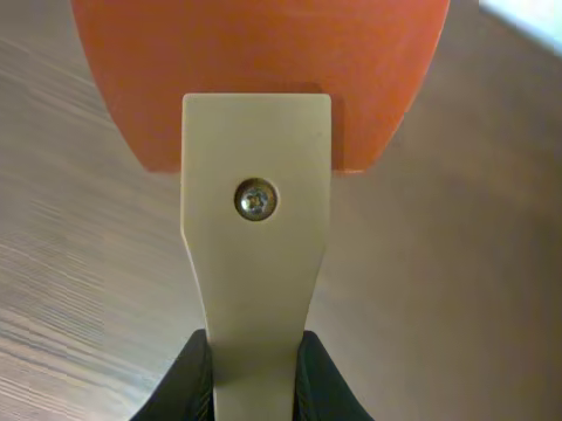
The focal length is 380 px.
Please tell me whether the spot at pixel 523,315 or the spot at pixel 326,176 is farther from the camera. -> the spot at pixel 523,315
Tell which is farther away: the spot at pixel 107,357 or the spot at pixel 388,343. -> the spot at pixel 388,343
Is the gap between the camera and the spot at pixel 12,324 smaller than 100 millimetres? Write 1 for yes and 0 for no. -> 0
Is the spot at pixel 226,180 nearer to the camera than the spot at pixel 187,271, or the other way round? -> the spot at pixel 226,180
